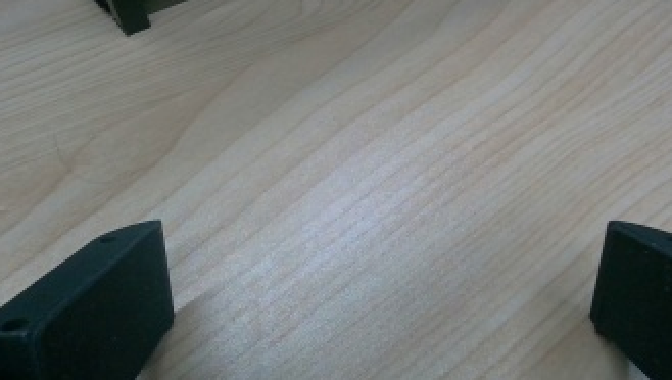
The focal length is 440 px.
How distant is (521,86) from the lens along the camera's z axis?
113mm

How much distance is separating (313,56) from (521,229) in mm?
71

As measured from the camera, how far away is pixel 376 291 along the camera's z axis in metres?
0.078

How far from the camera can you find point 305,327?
7.4 centimetres

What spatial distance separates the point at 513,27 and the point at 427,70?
0.034 meters

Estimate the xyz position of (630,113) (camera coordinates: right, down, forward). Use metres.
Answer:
(0.072, -0.019, 0.107)

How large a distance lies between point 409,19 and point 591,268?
8.7 centimetres

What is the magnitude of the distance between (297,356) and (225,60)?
8.3 centimetres

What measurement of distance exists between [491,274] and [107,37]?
0.398 ft

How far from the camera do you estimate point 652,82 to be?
11.4 centimetres

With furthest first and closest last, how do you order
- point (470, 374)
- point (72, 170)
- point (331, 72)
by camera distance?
1. point (331, 72)
2. point (72, 170)
3. point (470, 374)

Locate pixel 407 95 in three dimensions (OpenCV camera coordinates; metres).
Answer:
(0.018, -0.024, 0.111)

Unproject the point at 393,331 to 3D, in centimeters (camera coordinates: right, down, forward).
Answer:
(1.0, 2.4, 7.4)

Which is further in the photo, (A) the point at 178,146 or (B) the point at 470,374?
(A) the point at 178,146

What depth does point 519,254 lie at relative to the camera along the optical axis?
8.3cm

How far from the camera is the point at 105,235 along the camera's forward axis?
2.39 inches

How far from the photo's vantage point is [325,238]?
0.085 metres

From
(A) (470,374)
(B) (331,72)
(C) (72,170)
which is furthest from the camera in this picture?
(B) (331,72)

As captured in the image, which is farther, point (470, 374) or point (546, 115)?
point (546, 115)

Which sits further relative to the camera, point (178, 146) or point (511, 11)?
point (511, 11)

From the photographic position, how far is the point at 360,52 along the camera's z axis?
123 mm

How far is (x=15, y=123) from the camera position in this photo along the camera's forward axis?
0.350 ft
